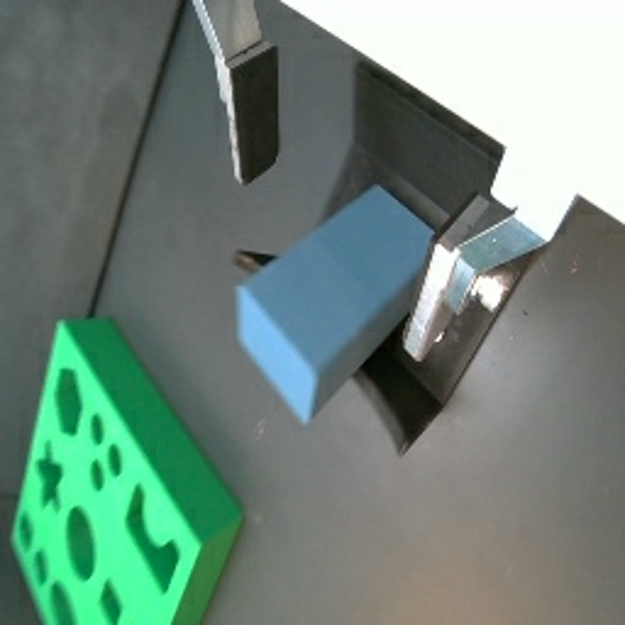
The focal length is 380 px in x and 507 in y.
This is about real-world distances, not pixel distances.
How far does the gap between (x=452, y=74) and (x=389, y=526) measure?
0.753 ft

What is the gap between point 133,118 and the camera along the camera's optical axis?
361mm

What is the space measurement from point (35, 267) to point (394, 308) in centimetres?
38.6

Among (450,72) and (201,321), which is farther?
(201,321)

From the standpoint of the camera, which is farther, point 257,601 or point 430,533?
point 257,601

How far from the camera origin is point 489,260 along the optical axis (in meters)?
0.105

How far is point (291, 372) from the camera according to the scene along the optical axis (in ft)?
0.545

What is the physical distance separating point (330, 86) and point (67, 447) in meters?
0.348

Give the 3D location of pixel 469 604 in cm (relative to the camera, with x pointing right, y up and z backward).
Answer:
(9.8, -12.9, -22.5)

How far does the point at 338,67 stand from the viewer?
0.263 metres

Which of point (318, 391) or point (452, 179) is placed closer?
point (318, 391)

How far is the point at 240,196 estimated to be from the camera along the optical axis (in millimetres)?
311

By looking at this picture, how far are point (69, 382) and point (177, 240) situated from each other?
165 millimetres

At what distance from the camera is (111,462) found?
0.335 meters

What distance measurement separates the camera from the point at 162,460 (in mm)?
314

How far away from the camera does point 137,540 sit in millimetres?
319

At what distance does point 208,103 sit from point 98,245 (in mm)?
172

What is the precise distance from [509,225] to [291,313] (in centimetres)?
9.1

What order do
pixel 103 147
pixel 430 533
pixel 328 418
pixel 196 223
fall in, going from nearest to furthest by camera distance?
pixel 430 533 < pixel 328 418 < pixel 196 223 < pixel 103 147

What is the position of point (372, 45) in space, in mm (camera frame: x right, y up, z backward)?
(14, 42, -78)

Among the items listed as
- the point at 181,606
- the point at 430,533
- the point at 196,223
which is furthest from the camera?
the point at 196,223

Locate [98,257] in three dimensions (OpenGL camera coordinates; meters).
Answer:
(-0.219, 0.046, -0.403)

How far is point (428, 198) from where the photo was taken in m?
0.226
